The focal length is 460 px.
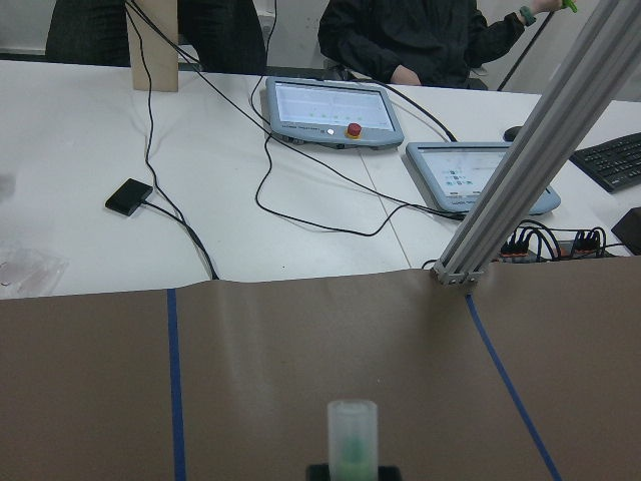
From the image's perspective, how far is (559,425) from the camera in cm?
56.0

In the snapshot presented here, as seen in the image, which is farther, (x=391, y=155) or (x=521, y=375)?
(x=391, y=155)

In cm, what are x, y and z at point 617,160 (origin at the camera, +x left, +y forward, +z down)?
(-76.8, 119.8, -21.1)

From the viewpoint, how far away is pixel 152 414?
47.3cm

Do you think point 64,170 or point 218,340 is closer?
point 218,340

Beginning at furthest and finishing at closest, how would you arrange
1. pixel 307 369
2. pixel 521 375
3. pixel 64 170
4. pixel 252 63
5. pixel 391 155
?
1. pixel 252 63
2. pixel 391 155
3. pixel 64 170
4. pixel 521 375
5. pixel 307 369

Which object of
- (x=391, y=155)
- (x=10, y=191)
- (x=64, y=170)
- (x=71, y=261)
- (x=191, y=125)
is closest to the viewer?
(x=71, y=261)

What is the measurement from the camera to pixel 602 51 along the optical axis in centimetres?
41.5

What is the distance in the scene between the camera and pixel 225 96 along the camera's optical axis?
1.055 m

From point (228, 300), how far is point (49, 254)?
0.316 metres

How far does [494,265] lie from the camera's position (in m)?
0.718

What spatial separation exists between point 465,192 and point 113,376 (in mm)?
737

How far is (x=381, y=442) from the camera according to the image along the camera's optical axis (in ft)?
1.648

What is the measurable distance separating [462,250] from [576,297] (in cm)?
23.6

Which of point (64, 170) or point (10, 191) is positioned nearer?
point (10, 191)

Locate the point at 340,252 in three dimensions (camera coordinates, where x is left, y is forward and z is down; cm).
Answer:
(-3.4, 81.8, 1.7)

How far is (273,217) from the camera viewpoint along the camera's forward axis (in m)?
0.839

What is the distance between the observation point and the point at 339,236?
0.841 m

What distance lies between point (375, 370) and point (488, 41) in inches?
62.26

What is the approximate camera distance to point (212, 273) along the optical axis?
73.1cm

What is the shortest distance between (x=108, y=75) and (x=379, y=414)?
91.2cm

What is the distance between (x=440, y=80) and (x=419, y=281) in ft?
3.663

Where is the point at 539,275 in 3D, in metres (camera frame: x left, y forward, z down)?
(-0.341, 0.724, 0.051)
